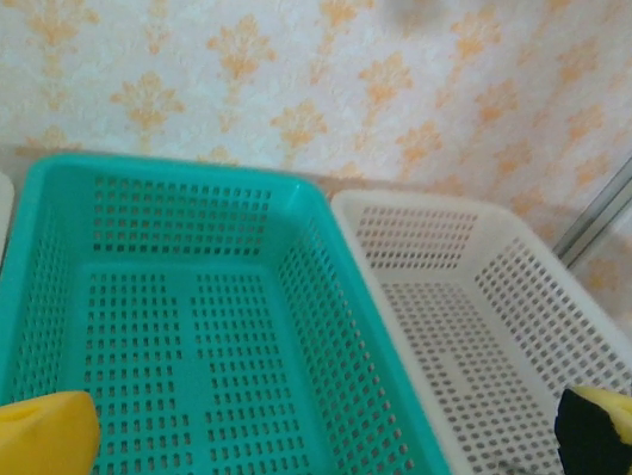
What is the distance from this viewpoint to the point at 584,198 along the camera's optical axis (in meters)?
0.68

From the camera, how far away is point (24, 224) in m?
0.33

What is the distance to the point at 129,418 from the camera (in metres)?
0.35

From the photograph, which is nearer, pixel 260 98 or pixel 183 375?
pixel 183 375

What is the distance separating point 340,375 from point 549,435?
9.70 inches

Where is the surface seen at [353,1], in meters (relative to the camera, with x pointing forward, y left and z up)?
(0.396, -0.032, 0.199)

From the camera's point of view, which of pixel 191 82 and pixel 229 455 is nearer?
pixel 229 455

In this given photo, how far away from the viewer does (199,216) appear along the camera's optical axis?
47.1cm

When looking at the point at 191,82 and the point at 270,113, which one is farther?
the point at 270,113

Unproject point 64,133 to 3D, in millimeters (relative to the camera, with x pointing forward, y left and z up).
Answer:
(402, 216, 90)

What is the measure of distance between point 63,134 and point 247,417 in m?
0.29

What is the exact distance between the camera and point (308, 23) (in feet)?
1.31

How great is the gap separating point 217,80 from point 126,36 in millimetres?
79

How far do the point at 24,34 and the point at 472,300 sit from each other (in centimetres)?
53.3

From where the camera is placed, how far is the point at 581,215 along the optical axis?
27.58 inches

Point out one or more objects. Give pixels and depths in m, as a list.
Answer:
- teal basket (299, 209): 0.484 m

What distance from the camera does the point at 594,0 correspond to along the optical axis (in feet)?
1.50

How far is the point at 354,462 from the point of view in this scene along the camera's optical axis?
1.142ft
